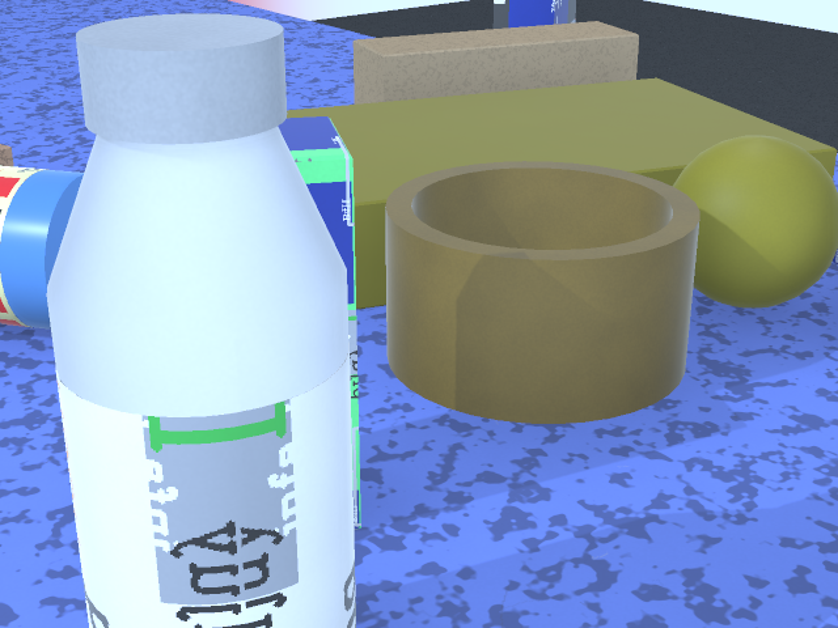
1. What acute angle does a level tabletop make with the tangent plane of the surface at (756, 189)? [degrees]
~50°
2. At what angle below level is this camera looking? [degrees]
~23°
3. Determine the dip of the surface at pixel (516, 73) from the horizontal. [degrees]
~90°
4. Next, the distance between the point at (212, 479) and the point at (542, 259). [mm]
~152 mm
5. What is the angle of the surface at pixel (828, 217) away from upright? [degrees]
~15°
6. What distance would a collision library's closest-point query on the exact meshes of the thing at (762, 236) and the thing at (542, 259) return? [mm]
~11 mm
